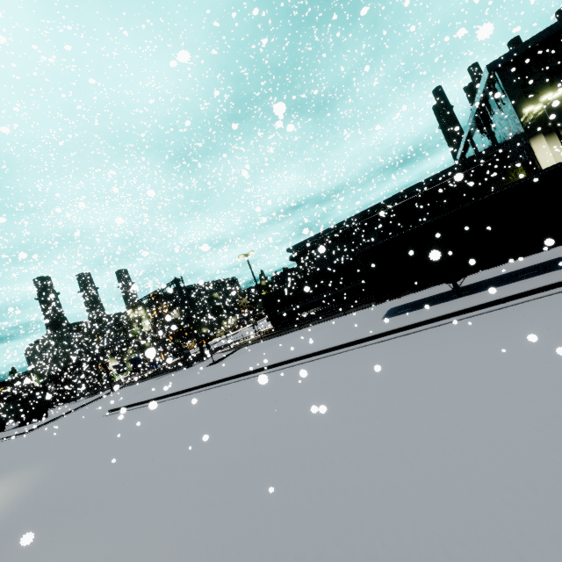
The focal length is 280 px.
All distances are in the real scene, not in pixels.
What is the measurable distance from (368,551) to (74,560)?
221 inches

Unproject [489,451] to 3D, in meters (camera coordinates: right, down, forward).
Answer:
(2.91, 2.38, 3.92)

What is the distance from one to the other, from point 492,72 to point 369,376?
32.3m

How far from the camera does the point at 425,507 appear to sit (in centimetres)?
348

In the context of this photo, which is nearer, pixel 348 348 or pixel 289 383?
pixel 289 383

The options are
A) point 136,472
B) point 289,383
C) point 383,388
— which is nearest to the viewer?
point 383,388

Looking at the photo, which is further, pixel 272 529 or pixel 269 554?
pixel 272 529

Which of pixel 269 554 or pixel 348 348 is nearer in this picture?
pixel 269 554

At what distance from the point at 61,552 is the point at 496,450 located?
8152 millimetres

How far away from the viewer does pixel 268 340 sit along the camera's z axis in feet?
84.1

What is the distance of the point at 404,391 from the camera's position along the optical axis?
6.60 m

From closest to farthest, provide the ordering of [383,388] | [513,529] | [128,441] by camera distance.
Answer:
1. [513,529]
2. [383,388]
3. [128,441]

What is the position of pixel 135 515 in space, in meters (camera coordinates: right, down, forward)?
(-3.02, 4.89, 5.85)

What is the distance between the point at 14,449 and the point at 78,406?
12477 millimetres

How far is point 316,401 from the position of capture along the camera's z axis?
26.2 feet

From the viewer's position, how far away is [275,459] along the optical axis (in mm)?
5867

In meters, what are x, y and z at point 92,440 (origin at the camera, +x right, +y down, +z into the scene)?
(-9.50, 8.04, 14.17)

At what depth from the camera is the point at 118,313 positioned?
230 feet

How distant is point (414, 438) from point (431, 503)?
1.38 metres

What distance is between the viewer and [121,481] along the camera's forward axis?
7.83 m

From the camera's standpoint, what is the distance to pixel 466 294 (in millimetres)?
12438

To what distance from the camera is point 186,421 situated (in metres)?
11.0

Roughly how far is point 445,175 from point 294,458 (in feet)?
134
